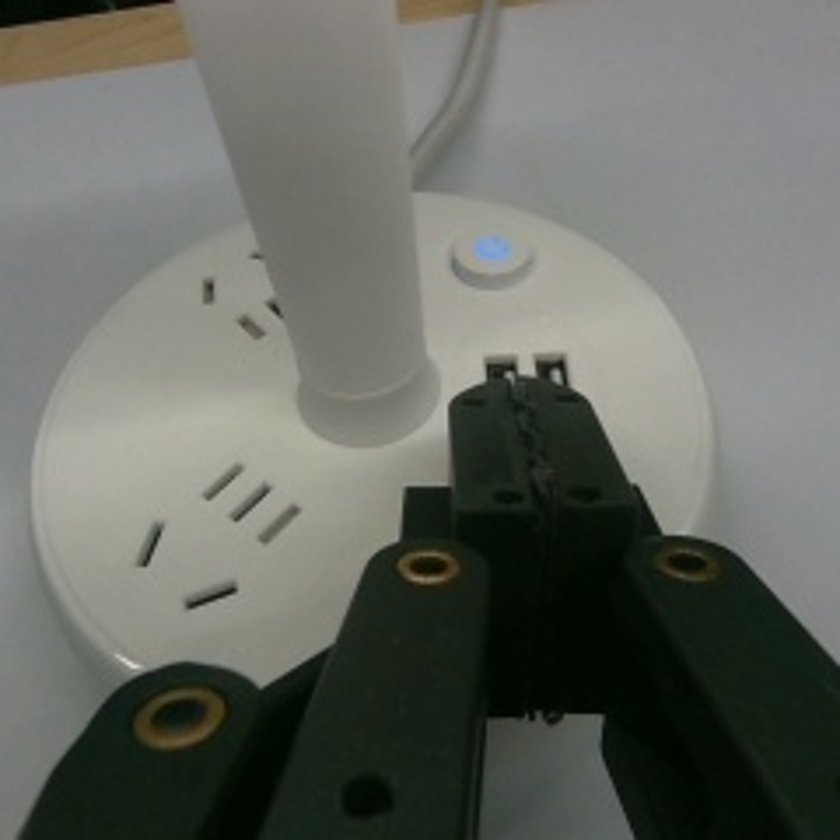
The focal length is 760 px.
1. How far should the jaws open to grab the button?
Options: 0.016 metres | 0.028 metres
0.016 metres
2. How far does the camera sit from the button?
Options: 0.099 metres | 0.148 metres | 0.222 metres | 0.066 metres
0.148 metres
